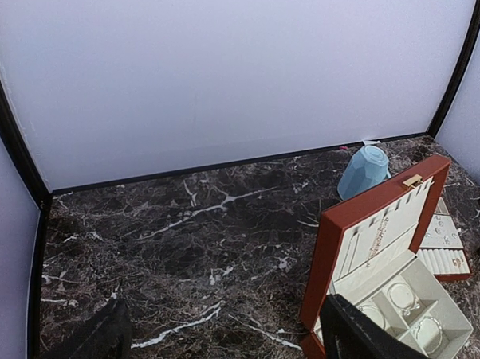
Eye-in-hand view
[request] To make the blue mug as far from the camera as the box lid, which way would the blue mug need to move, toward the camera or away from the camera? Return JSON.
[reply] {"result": "toward the camera"}
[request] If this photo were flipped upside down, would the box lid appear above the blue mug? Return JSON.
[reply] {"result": "yes"}
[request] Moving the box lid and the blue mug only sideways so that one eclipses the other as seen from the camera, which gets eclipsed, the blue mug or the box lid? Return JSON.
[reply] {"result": "the blue mug"}
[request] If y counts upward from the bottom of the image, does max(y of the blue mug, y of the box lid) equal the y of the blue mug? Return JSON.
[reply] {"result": "yes"}
